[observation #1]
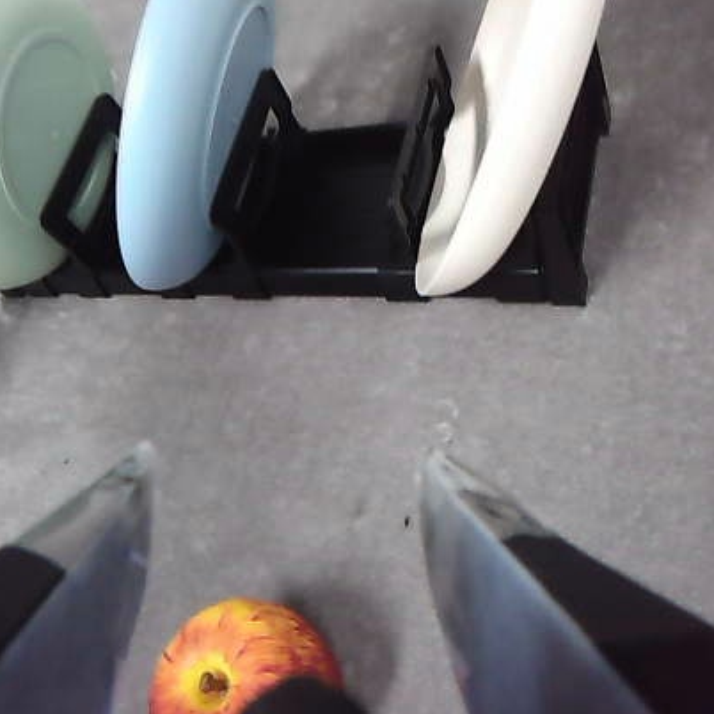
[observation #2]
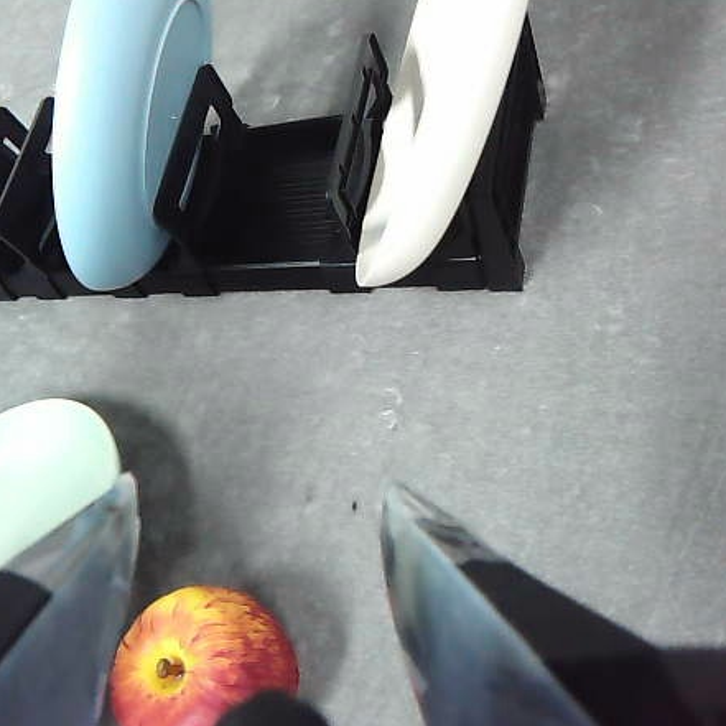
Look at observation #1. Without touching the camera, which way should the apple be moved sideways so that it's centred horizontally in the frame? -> Right.
